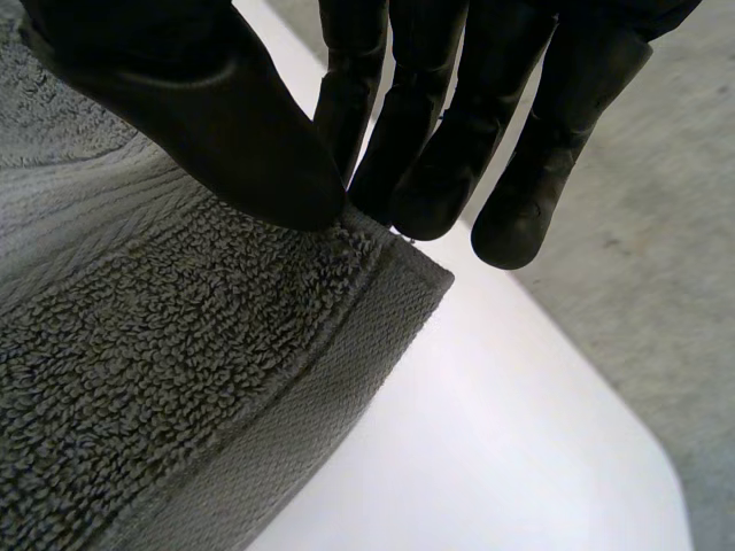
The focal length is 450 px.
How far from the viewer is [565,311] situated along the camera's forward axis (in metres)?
0.526

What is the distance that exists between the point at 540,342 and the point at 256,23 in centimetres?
48.7

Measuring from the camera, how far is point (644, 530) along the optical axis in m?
0.389

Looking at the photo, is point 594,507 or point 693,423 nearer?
point 594,507

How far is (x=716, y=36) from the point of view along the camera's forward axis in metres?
0.399

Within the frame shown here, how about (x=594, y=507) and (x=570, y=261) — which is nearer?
(x=594, y=507)

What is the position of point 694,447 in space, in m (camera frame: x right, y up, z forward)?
(0.369, -0.196, 0.500)

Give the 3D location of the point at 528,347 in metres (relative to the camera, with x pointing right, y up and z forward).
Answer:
(0.168, -0.077, 0.458)

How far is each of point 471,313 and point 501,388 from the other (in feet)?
0.247

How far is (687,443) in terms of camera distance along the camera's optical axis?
502 millimetres

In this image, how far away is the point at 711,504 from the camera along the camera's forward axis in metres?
0.507

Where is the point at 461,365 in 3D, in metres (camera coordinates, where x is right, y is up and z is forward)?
(0.080, -0.077, 0.370)

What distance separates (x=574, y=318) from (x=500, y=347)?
154mm

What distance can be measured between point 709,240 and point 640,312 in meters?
0.097

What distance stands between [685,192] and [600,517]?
31.3cm

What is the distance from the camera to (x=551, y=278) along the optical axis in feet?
1.715

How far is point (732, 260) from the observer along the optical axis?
0.437m

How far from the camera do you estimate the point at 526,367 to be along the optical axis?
43.1 centimetres

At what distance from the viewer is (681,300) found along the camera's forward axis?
46.7 centimetres

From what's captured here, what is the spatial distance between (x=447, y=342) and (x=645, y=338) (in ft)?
0.875

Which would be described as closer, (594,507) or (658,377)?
(594,507)
